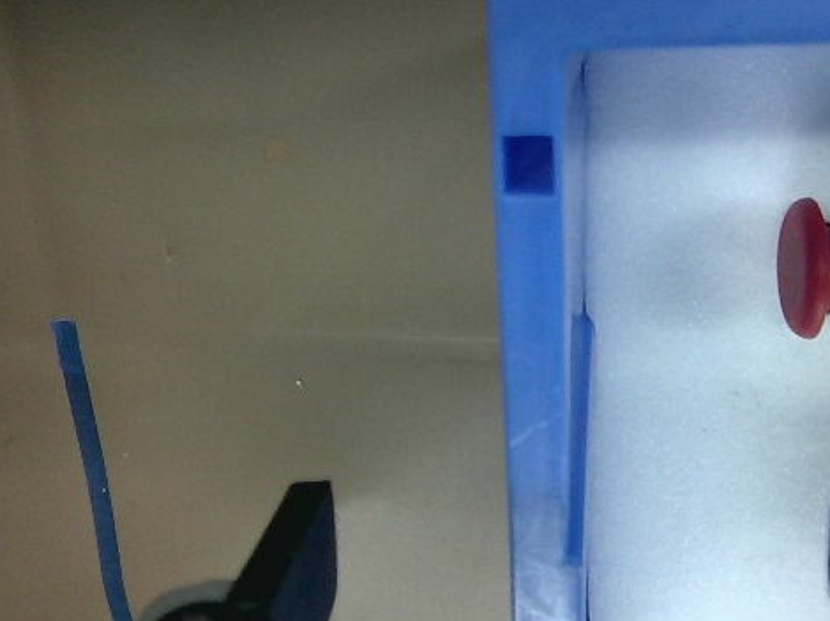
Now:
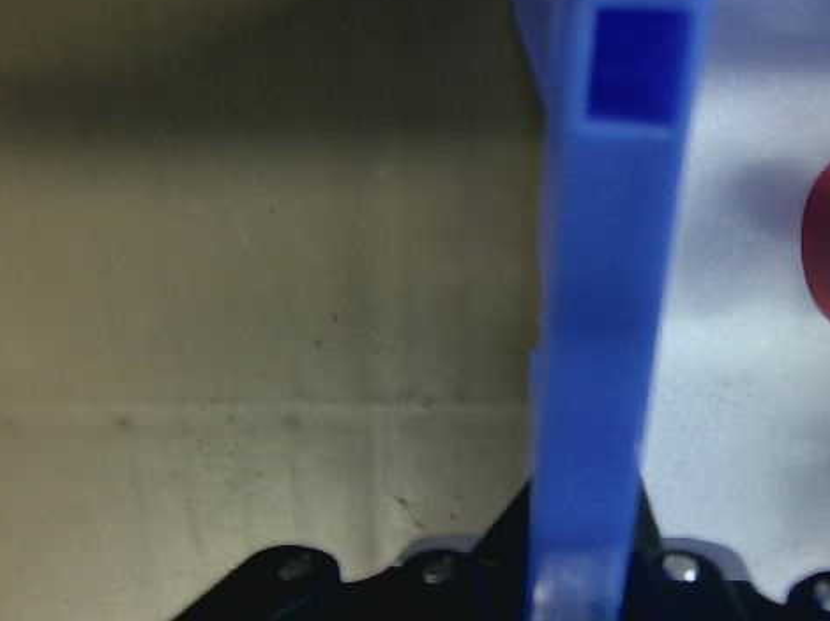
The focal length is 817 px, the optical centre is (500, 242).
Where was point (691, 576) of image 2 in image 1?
moved
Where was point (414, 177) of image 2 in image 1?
out of view
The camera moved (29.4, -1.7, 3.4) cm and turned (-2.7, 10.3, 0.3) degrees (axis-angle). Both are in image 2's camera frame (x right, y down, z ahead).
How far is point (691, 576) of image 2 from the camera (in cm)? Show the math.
Same point in image 1: it moved, so can't triangulate
Depth by eye ≈ 11.0 cm
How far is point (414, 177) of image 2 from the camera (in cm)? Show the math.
Same point in image 1: out of view, so can't triangulate
Depth by eye ≈ 24.0 cm
